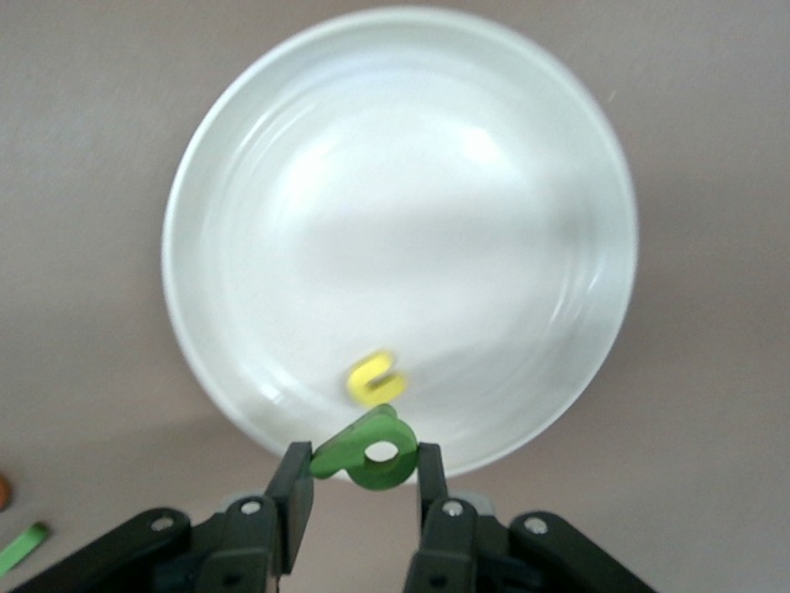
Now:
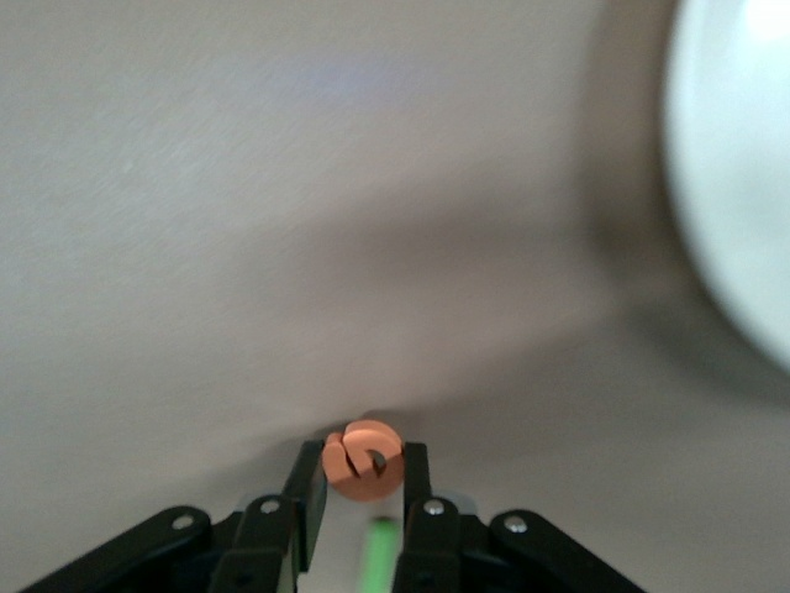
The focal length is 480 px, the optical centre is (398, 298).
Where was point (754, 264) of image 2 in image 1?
[277, 369]
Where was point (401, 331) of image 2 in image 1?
[30, 391]
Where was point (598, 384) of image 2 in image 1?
[185, 439]
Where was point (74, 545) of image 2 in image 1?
out of view
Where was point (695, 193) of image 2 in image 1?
[219, 322]
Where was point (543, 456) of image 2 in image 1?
[148, 486]
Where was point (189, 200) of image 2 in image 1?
out of view
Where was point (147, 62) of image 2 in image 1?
out of view
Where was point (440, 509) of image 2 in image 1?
on the gripper
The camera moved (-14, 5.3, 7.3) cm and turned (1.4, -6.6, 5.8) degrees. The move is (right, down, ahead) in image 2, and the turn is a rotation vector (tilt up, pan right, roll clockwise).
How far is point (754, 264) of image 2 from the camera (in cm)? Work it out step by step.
In image 1: (277, 369)
Lens distortion: small
Without the rotation = (277, 369) rotated by (-1.4, 6.6, -5.8) degrees = (342, 388)
Disparity in x = 342 - 754 = -412 px
Pixels from centre = 342 - 398 = -56 px
Depth = (focal length * move right - pixels from centre * move ahead) / disparity = (480 * (-14) - (-56) * 7.3) / (-412) = (-6720 - (-408.8)) / (-412) = -6311.2 / (-412) = 15.3 cm
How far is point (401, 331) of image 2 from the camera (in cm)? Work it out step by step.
In image 1: (30, 391)
Lens distortion: small
Without the rotation = (30, 391) rotated by (-1.4, 6.6, -5.8) degrees = (120, 427)
Disparity in x = 120 - 401 = -281 px
Pixels from centre = 120 - 398 = -278 px
Depth = (focal length * move right - pixels from centre * move ahead) / disparity = (480 * (-14) - (-278) * 7.3) / (-281) = (-6720 - (-2029.4)) / (-281) = -4690.6 / (-281) = 16.7 cm
